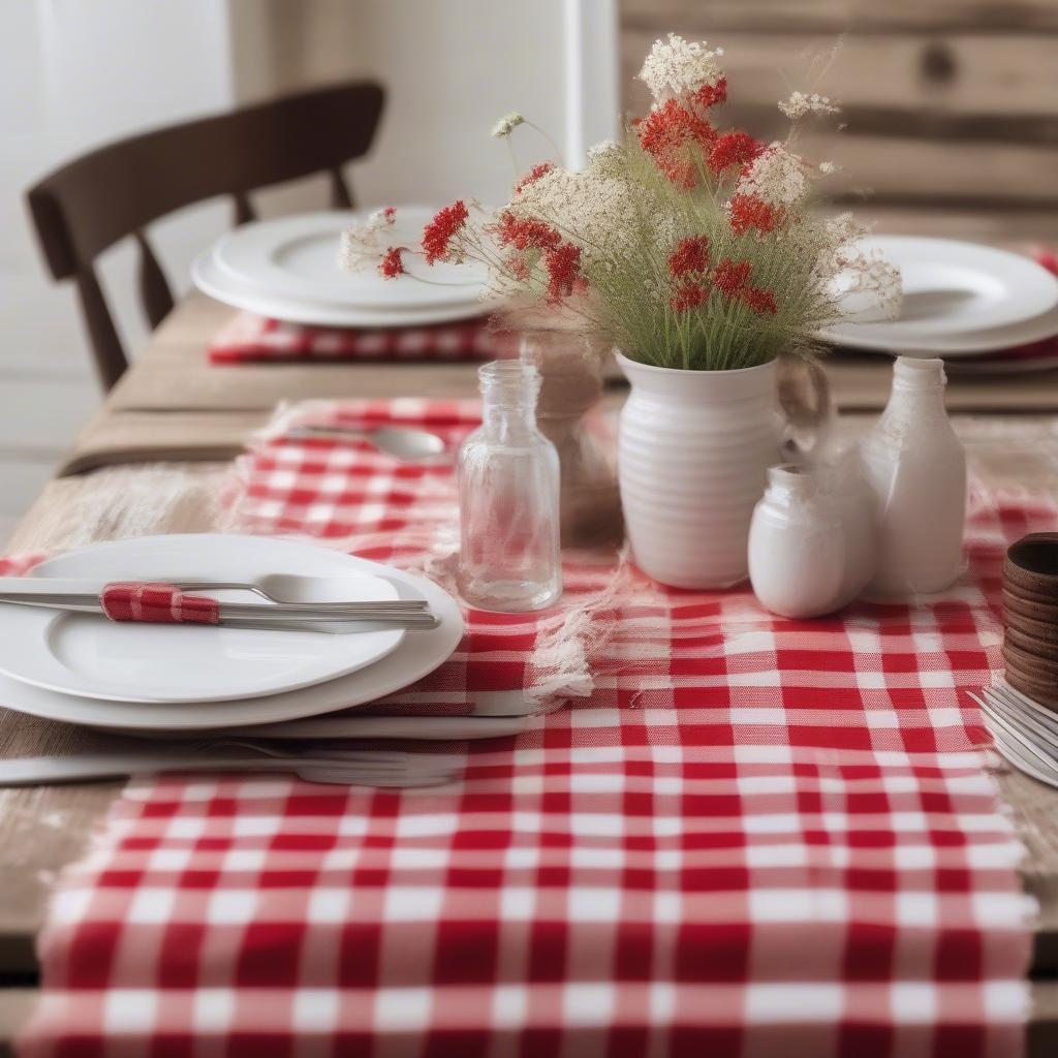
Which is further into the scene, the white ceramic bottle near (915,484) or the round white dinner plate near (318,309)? The round white dinner plate
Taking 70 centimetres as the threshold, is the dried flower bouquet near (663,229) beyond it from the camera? Yes
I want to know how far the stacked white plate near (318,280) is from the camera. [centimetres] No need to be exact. 194 centimetres
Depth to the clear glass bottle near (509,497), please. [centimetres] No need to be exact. 142 centimetres
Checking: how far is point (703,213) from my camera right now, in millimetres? 1370 millimetres
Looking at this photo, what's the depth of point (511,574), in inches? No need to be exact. 56 inches
